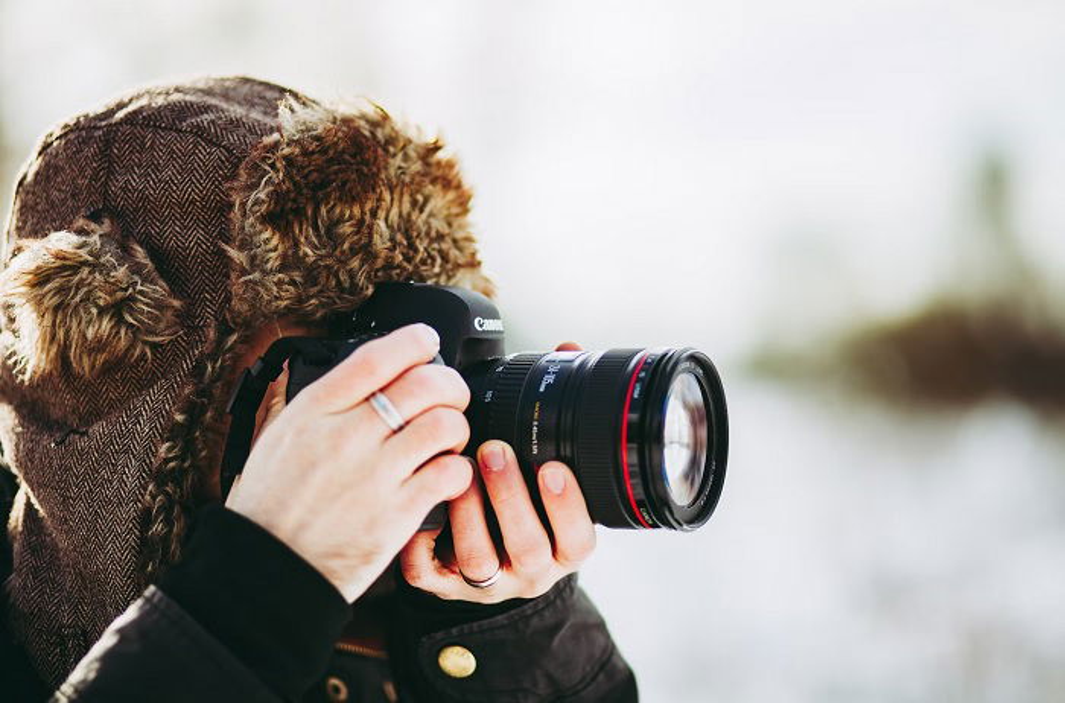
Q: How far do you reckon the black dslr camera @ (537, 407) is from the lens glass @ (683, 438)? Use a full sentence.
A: Taking depth into account, the black dslr camera @ (537, 407) and the lens glass @ (683, 438) are 2.9 inches apart.
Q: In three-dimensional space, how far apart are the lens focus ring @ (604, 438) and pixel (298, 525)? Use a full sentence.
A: The segment joining the lens focus ring @ (604, 438) and pixel (298, 525) has a length of 5.7 inches.
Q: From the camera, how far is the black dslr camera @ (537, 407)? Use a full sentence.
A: The depth of the black dslr camera @ (537, 407) is 24.7 inches.
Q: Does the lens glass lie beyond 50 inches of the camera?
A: No.
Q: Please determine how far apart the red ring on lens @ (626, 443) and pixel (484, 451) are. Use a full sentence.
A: The real-world distance between the red ring on lens @ (626, 443) and pixel (484, 451) is approximately 2.7 inches.
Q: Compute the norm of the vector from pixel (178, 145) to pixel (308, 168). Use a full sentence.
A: The estimated distance from pixel (308, 168) to pixel (178, 145) is 2.5 inches.
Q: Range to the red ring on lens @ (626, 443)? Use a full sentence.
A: From the viewpoint of this photo, the red ring on lens @ (626, 443) is 23.9 inches away.
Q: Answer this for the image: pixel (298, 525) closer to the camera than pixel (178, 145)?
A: Yes.
